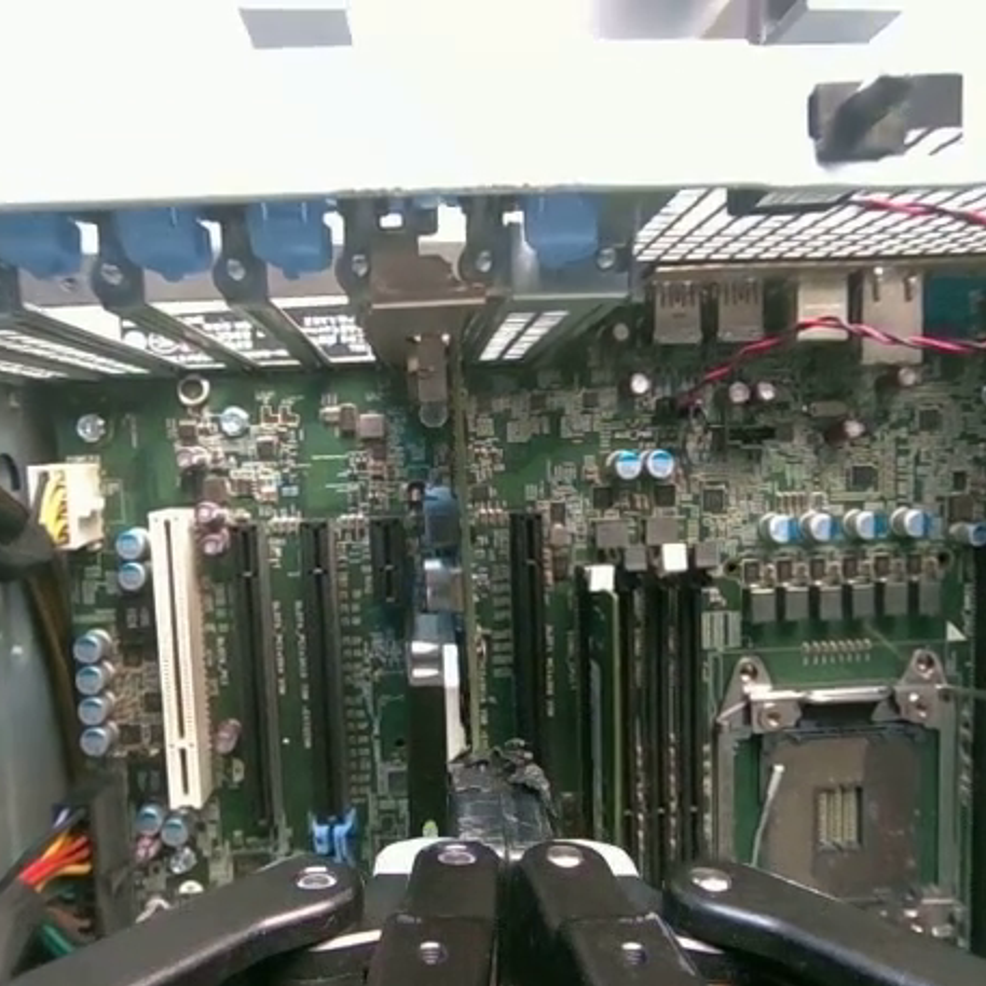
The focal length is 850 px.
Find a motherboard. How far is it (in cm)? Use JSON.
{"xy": [639, 572], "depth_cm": 24.6}
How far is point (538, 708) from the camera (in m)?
0.255
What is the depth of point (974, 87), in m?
0.101
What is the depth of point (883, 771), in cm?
26.3
